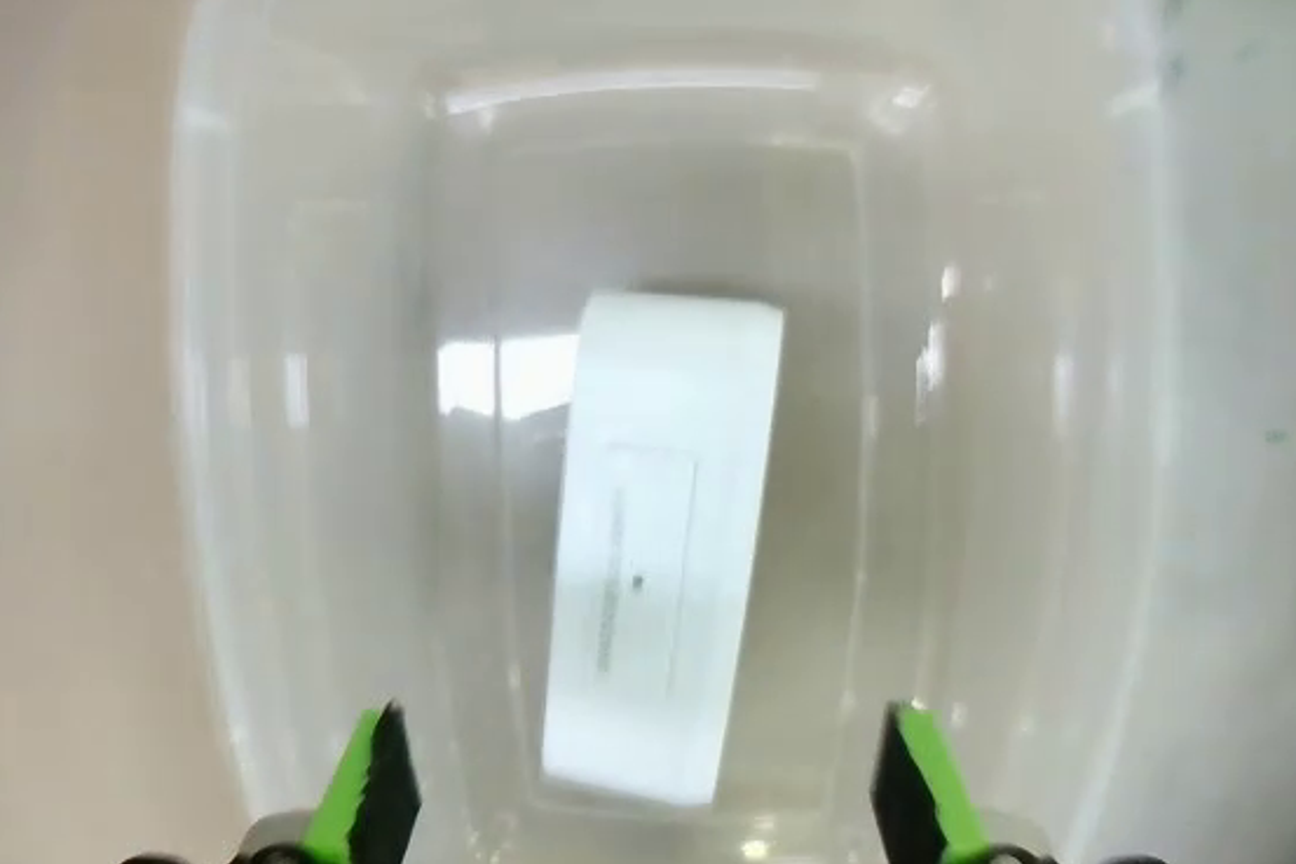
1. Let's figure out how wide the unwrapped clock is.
4.8 cm
